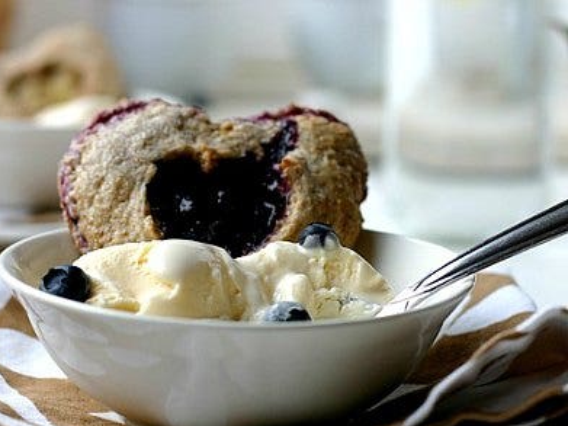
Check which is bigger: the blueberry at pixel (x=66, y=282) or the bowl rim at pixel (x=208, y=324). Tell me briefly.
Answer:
Probably the bowl rim.
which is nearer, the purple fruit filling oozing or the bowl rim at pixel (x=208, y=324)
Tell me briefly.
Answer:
The closer one is the bowl rim.
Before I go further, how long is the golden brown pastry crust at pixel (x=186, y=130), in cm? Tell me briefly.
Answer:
Looks like 9.9 centimeters.
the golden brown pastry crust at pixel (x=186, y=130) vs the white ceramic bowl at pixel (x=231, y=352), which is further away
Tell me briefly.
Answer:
The golden brown pastry crust sits farther back.
